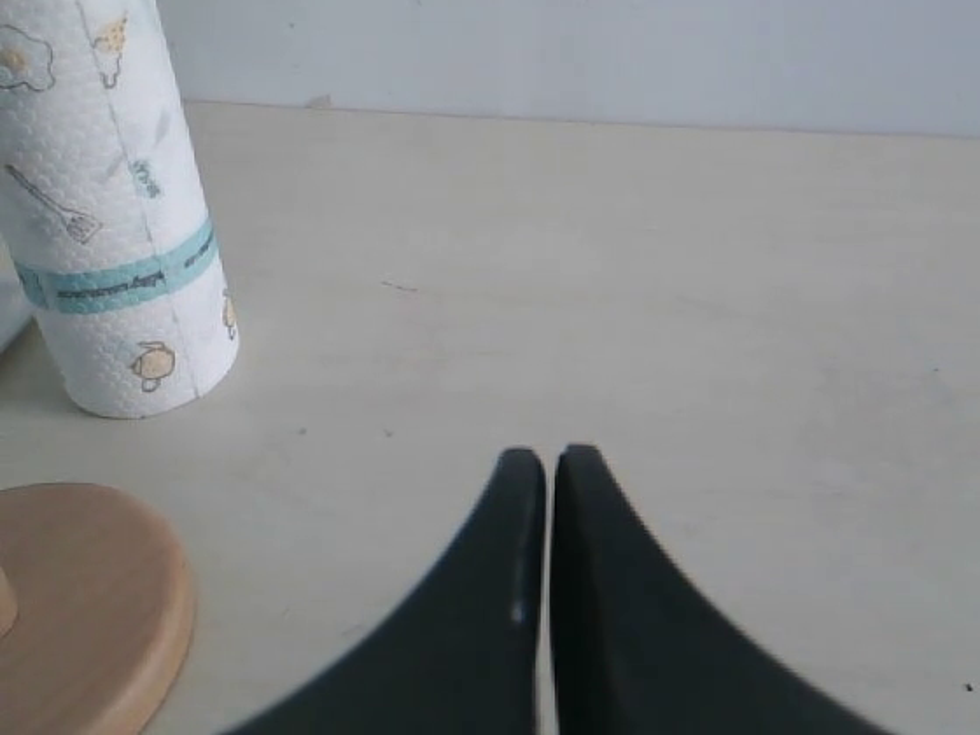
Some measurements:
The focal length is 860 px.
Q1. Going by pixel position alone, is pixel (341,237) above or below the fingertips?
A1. above

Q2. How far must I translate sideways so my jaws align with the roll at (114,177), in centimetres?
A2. left by 17.4 cm

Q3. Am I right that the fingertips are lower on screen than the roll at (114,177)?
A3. yes

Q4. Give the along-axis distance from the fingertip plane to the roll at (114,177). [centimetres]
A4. 24.0 cm

